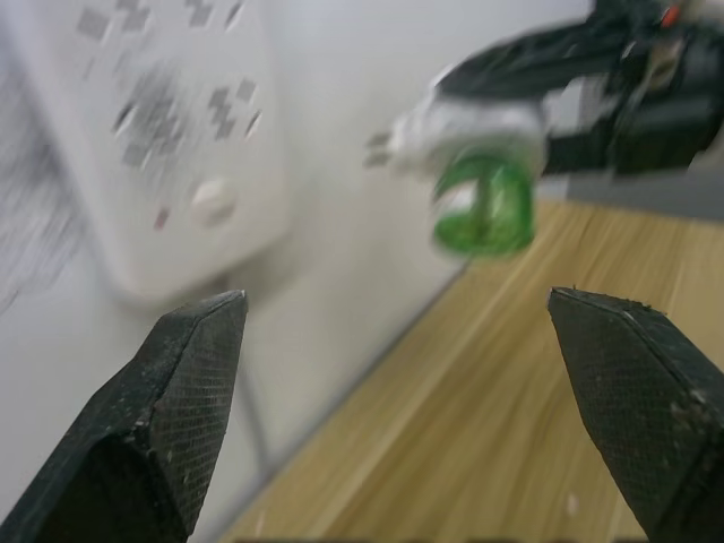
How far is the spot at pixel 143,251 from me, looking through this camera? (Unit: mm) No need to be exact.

170 mm

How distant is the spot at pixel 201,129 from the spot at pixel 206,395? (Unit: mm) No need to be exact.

127 mm

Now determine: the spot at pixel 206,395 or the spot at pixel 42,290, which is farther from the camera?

the spot at pixel 42,290

